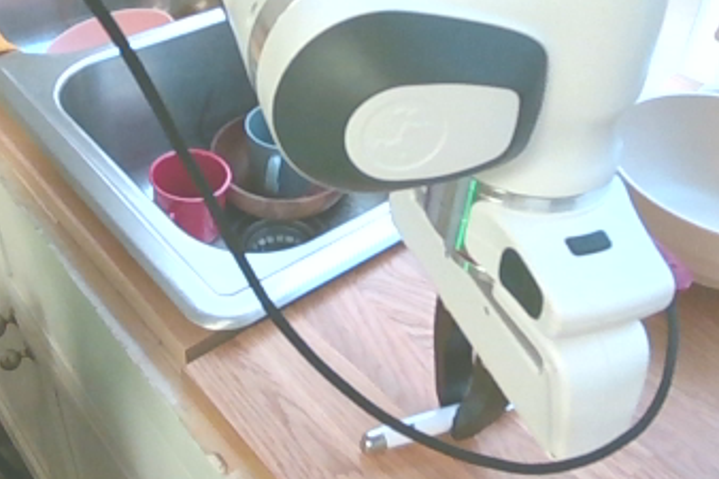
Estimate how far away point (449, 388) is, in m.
0.53
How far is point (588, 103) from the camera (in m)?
0.34
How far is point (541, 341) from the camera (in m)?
0.37
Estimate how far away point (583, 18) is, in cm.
32.2
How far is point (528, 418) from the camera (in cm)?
40.9
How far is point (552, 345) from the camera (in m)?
0.37
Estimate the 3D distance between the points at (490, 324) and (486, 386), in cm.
5.1
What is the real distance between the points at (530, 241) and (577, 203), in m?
0.03
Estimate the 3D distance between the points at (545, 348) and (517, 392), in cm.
5.6
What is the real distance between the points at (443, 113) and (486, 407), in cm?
23.6
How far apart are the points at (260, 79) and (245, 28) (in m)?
0.04
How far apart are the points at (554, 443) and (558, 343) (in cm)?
5.5
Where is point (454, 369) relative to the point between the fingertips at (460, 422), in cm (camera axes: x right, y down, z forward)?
-0.7, -3.7, -1.3
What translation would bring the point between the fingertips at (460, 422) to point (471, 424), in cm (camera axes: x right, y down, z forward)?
-0.4, -1.2, -4.0
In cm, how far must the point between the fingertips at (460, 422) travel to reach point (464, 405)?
4.3
